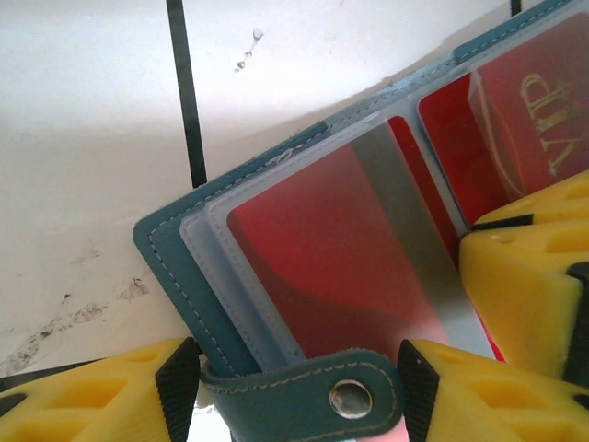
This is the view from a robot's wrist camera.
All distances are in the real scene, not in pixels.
Measured point to point, the point at (189, 388) and the point at (121, 68) are 8.2 centimetres apart.
The camera sees the point at (390, 256) at a depth of 9.5 centimetres.
The depth of the point at (141, 18) is 9.0 centimetres.
The real-world distance between the point at (141, 18) and the point at (316, 168) is approximately 5.8 centimetres.
The picture puts the point at (189, 388) at a depth of 9.0 centimetres.
The distance between the lens and the point at (411, 365) is 8.5 centimetres.
